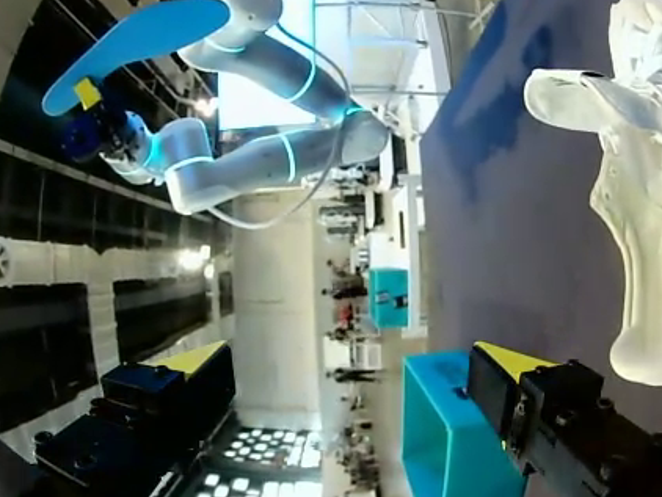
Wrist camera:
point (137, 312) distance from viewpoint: 5.01 m
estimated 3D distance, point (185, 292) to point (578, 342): 7.02 m
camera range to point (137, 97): 4.23 m
